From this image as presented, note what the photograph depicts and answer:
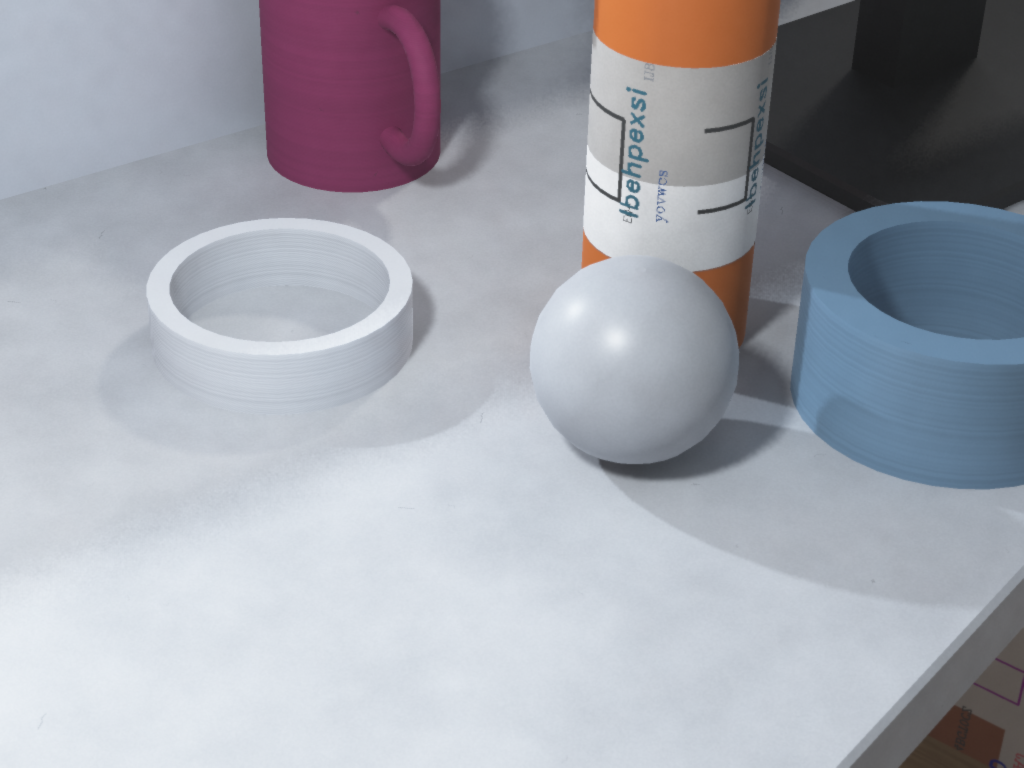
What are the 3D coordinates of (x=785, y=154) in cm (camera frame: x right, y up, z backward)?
(11.2, 9.4, -79.8)

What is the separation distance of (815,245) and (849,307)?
4.0 cm

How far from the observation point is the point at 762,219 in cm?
77.1

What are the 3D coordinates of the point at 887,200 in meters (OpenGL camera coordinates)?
(0.147, 0.072, -0.765)

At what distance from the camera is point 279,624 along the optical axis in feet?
1.854

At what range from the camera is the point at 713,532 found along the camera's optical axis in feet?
1.985

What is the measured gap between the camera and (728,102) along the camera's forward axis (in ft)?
2.049

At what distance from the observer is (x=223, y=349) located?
2.102 feet

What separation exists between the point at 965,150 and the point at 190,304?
1.068 feet

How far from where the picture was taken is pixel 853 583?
586mm

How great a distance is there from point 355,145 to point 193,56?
0.266ft

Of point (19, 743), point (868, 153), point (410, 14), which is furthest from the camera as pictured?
point (868, 153)

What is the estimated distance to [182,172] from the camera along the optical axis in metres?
0.792

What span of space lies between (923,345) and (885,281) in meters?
0.079

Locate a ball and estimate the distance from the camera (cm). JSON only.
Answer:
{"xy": [634, 359], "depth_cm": 59.1}

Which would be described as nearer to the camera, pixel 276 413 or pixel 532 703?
pixel 532 703

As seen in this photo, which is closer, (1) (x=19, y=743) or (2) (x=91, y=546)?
(1) (x=19, y=743)

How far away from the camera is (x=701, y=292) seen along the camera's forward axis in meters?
0.607
